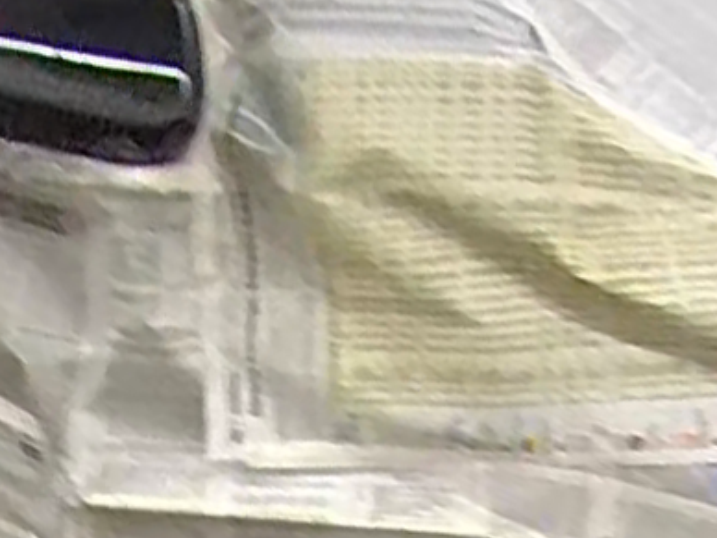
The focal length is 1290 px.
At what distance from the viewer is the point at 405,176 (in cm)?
89.1

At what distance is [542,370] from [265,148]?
0.824ft

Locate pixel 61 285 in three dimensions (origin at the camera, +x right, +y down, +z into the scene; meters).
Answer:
(-0.220, 0.012, 0.946)

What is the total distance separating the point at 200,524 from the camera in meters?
0.989

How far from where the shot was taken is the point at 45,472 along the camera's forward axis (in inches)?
40.46

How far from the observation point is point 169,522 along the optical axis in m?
0.996

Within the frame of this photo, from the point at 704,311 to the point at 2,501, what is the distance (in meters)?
0.587

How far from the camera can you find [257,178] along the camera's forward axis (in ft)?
3.055

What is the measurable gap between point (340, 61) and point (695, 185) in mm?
269

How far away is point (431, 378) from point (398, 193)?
0.442 feet

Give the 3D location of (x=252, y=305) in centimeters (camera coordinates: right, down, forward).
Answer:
(-7.9, 2.8, 95.5)

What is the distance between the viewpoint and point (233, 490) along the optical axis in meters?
0.968

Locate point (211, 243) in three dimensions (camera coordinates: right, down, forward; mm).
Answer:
(-108, -19, 943)

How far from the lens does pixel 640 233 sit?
0.881m

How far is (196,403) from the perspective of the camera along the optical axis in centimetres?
95.3

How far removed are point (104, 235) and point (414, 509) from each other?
30.1cm

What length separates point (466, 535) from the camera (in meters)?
0.937

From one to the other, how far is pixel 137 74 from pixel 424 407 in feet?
1.033
